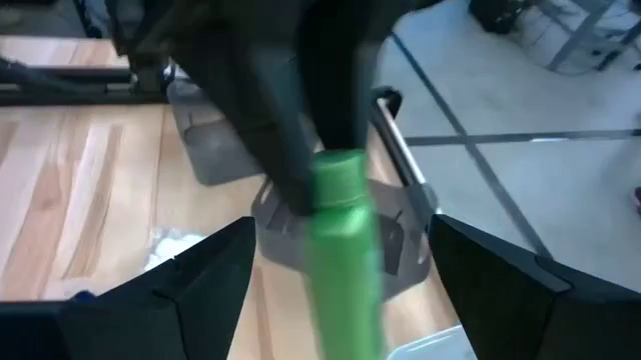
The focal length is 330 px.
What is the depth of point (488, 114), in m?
2.172
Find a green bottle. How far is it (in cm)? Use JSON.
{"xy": [344, 253], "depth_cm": 10.8}
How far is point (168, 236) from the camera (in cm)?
36.9
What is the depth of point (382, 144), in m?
0.556
